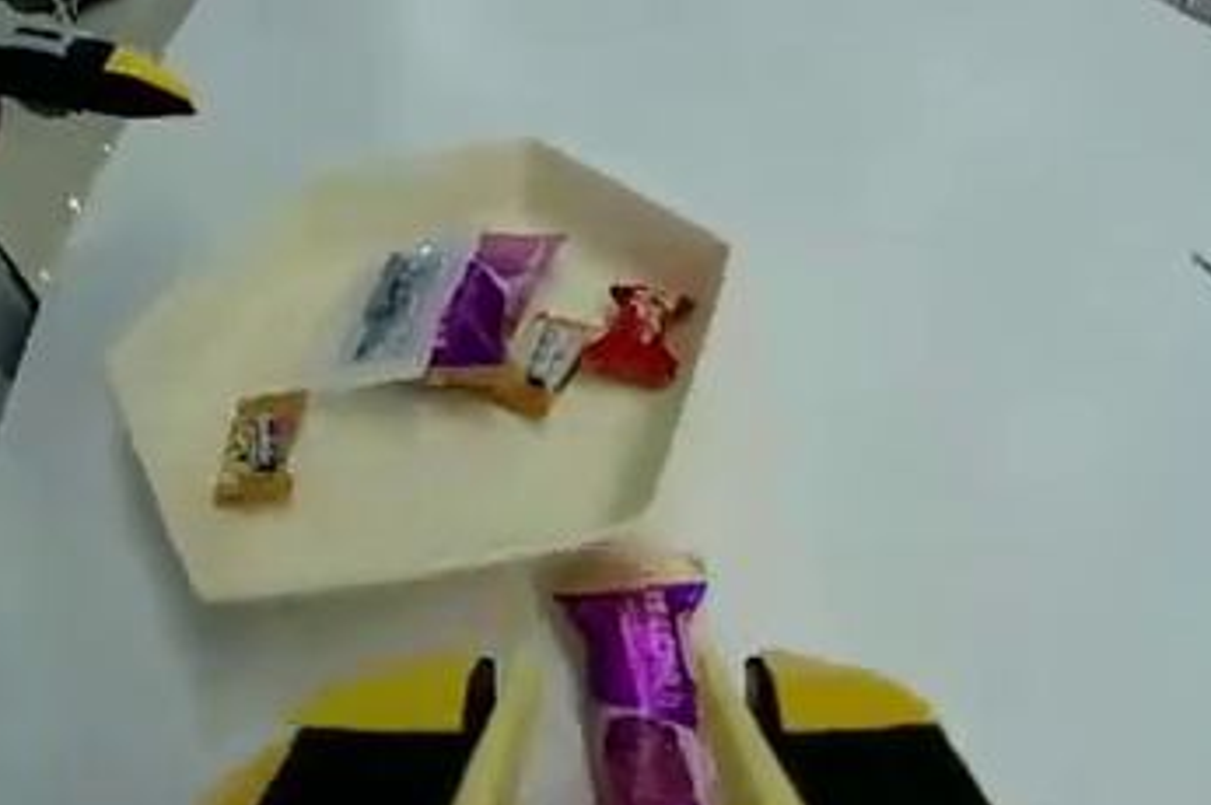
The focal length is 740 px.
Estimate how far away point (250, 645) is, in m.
0.177
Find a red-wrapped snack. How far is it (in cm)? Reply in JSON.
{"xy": [631, 351], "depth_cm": 23.9}
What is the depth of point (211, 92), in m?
0.474
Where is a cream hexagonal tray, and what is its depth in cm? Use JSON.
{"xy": [421, 481], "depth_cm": 21.5}
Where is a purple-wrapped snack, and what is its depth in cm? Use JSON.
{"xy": [624, 610], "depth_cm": 16.9}
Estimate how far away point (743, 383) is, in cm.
24.9
